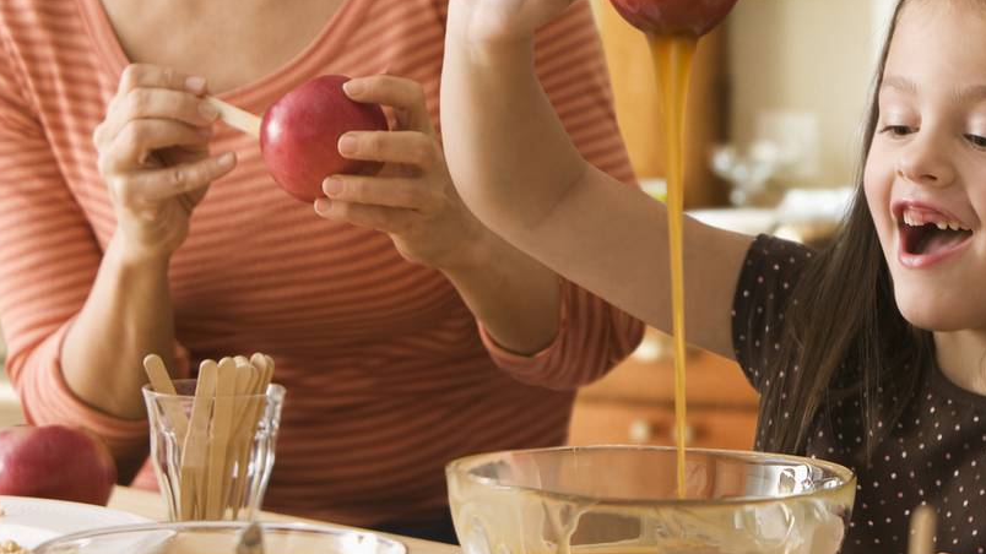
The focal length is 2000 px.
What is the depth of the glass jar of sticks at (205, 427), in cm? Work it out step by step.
Endpoints: (225, 357), (224, 520)
Actual size ≈ 10.5 cm
Size in the image = sqrt((225 - 224)^2 + (520 - 357)^2) = 163 px
Distance from the camera = focal length * actual size / size in the image = 2000 * 10.5 / 163 = 128.8 cm
